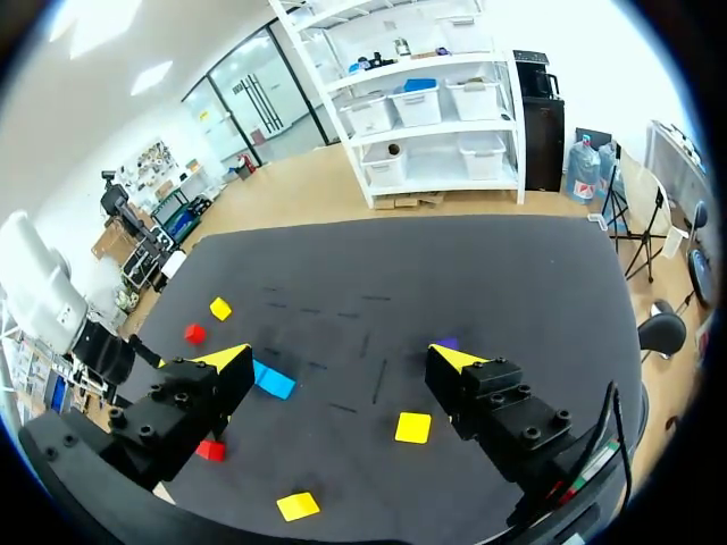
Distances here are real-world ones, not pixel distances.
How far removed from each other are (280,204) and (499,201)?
2112 millimetres

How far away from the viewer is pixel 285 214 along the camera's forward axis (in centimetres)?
228.5

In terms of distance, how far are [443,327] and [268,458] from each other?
11.33 inches

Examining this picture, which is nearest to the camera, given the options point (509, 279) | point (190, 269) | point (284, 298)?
point (509, 279)

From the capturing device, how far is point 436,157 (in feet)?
5.208

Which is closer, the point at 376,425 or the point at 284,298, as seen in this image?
the point at 376,425

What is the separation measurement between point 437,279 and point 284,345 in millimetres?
248

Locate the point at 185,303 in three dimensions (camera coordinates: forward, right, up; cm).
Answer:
(55.1, -45.3, -10.8)

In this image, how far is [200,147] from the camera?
140.51 inches

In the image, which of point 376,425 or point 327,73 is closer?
point 376,425

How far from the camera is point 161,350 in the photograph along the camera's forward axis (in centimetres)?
46.0

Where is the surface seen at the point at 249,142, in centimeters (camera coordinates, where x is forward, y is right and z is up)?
(352.2, -172.0, 212.5)

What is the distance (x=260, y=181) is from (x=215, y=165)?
148.4 centimetres

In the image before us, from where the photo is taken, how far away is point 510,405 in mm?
53

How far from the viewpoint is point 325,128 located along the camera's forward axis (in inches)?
122.03

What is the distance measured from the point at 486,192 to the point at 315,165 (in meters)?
2.232

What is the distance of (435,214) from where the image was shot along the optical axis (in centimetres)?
147.5

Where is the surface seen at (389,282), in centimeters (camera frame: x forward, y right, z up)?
(35.6, 6.0, -2.6)

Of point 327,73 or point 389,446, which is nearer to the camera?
point 389,446

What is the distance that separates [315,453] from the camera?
0.717 feet

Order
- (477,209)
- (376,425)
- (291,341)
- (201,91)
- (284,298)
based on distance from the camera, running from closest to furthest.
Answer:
(376,425), (291,341), (284,298), (477,209), (201,91)

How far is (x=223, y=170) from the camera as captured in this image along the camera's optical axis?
411.2 cm

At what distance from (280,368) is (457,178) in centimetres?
150.1
